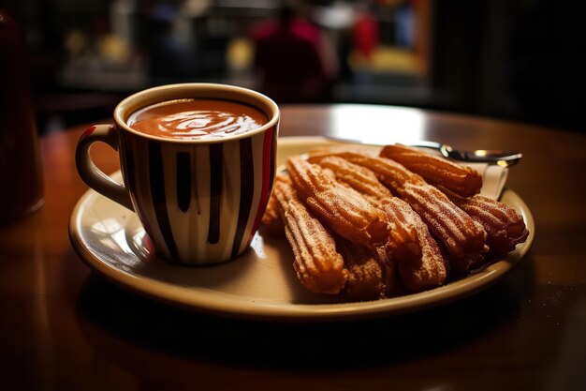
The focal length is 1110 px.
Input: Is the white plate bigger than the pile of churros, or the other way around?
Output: The white plate
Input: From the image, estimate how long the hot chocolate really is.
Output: 79 mm
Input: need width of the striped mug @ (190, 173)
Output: 106 mm
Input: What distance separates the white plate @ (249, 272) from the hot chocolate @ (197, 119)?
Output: 90 mm
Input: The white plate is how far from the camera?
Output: 614 mm
